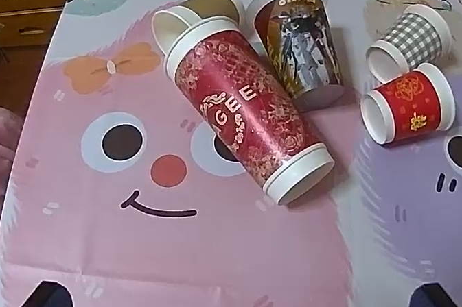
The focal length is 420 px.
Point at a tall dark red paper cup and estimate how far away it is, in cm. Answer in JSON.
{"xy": [214, 65], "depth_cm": 37.9}
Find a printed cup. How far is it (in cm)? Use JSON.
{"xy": [412, 105], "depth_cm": 39.4}
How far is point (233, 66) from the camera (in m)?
0.377
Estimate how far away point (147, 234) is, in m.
0.384
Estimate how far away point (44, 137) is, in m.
0.429
